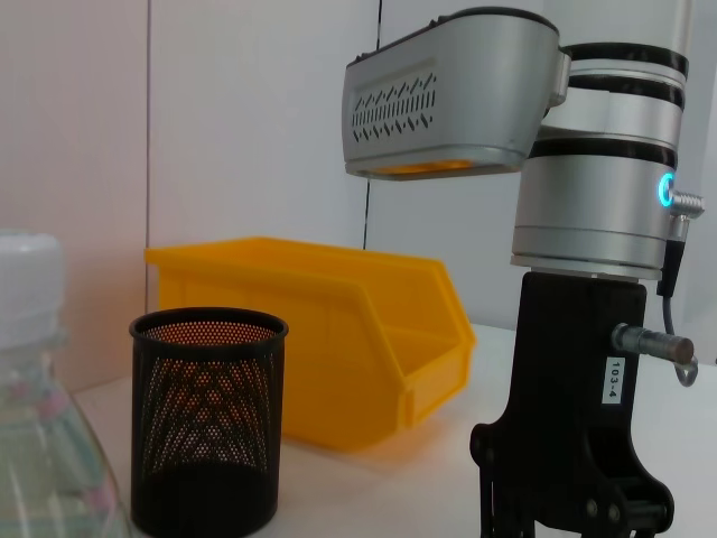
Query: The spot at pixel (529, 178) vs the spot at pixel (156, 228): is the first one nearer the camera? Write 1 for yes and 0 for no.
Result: 1
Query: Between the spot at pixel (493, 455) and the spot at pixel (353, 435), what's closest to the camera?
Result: the spot at pixel (493, 455)
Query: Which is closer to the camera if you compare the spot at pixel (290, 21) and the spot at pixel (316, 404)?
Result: the spot at pixel (316, 404)
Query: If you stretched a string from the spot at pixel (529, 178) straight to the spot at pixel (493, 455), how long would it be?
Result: about 111 mm
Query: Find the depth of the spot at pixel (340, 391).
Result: about 448 mm
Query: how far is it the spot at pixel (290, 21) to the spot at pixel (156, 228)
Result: about 278 mm
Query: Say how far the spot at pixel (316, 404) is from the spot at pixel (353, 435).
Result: about 33 mm
